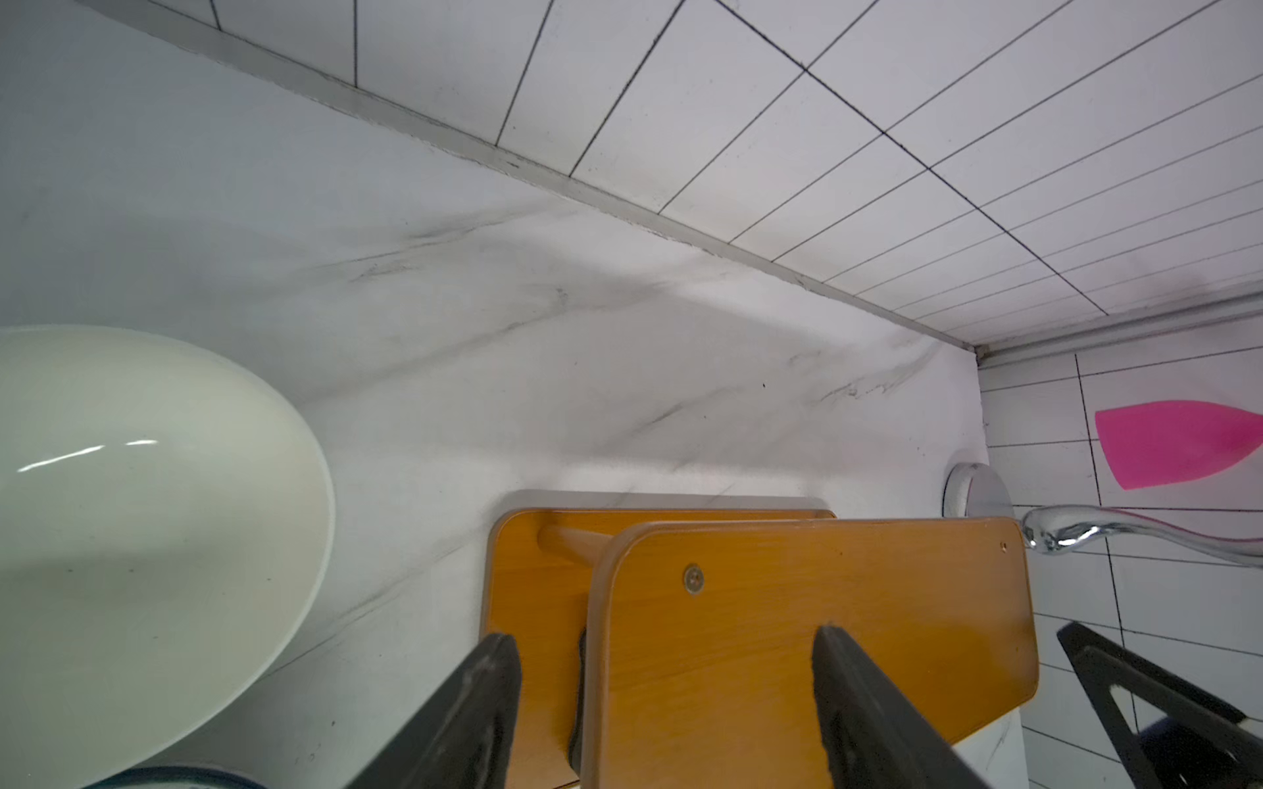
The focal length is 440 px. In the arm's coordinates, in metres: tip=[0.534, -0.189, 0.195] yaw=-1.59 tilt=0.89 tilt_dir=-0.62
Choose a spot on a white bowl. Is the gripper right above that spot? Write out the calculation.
White bowl: at (168, 491)
Going straight down, the gripper lands at: (581, 615)
Error right in the picture: about -0.116 m
Error up in the picture: about 0.034 m
Picture right, in the arm's axes = (cos(yaw), sin(yaw)) = (cos(-1.59), sin(-1.59)) = (-0.019, -1.000)
Picture up, in the arm's axes = (-sin(yaw), cos(yaw)) = (1.000, -0.019)
Move = error right * picture right + error up * picture up = -0.116 * (-0.019, -1.000) + 0.034 * (1.000, -0.019) = (0.036, 0.115) m
New position = tip + move = (0.534, -0.189) + (0.036, 0.115) = (0.570, -0.074) m
Length of the move = sqrt(0.036^2 + 0.115^2) = 0.121 m
Lined up (within 0.02 m)? 0.121 >= 0.02, so no
